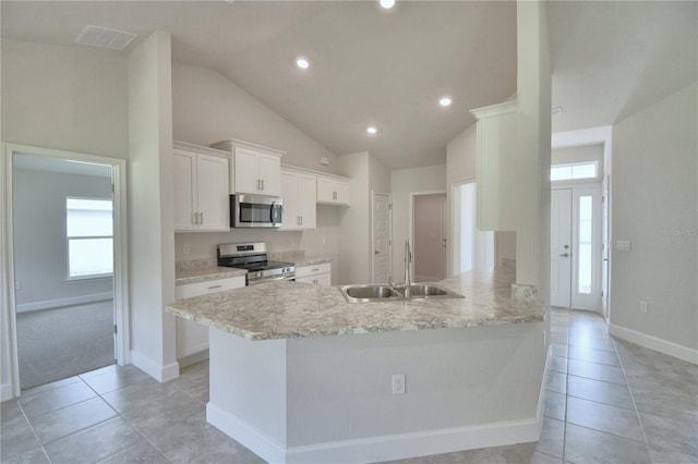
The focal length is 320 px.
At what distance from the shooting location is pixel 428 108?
4309mm

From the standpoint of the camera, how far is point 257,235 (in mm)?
4570

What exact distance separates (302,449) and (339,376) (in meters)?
0.45

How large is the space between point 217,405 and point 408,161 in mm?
4977

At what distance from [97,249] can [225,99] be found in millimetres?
4170

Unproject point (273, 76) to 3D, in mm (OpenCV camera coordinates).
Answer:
(-942, -1932, 4023)

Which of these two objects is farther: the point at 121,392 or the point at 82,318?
the point at 82,318

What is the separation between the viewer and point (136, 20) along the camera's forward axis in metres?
2.67

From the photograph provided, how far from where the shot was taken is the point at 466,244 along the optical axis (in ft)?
18.4

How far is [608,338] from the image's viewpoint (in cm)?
389

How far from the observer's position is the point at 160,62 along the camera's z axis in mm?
2854

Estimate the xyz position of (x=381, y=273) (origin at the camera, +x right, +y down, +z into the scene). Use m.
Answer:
(0.61, 0.80, 6.14)

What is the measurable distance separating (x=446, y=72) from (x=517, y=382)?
3.16 meters

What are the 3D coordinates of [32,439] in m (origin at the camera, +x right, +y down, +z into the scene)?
(-2.07, 1.36, 2.11)

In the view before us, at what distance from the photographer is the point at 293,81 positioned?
13.4ft

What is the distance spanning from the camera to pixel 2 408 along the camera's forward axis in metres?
2.45

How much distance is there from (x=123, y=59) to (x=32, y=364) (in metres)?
3.14

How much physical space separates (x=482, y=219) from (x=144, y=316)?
126 inches

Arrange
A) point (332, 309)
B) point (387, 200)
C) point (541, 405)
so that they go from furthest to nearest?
point (387, 200) > point (541, 405) > point (332, 309)

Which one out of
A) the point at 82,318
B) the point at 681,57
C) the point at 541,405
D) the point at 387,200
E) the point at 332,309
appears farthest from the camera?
the point at 387,200

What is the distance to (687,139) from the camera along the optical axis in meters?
3.21

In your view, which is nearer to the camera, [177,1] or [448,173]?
[177,1]

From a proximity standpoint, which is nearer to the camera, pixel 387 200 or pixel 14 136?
pixel 14 136
